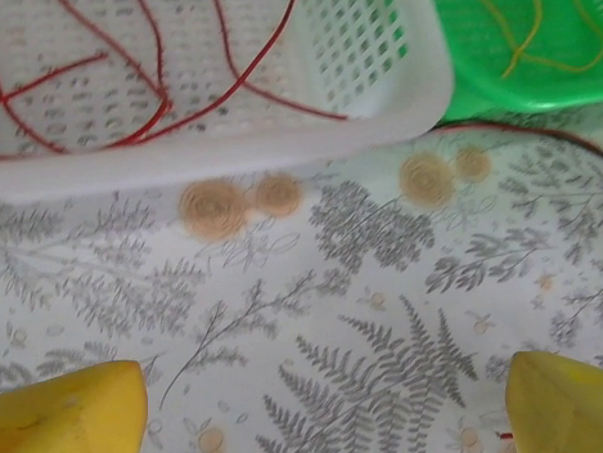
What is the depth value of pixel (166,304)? 29 cm
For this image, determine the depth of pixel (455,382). 32 cm
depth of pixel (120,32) 31 cm
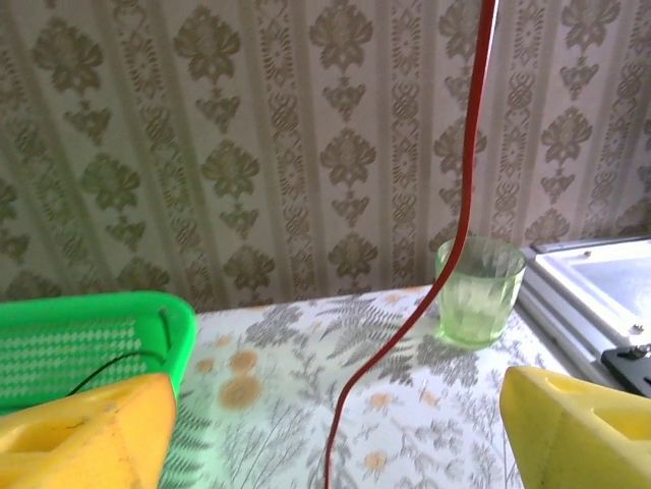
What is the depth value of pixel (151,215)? 48 cm
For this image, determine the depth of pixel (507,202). 53 cm
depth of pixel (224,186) 48 cm
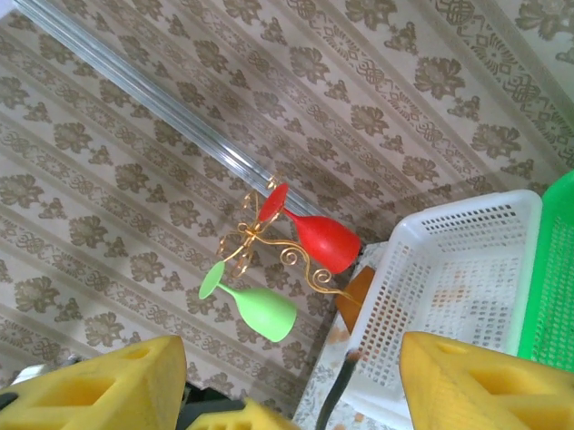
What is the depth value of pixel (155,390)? 7 cm
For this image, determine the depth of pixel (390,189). 72 cm
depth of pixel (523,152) 51 cm
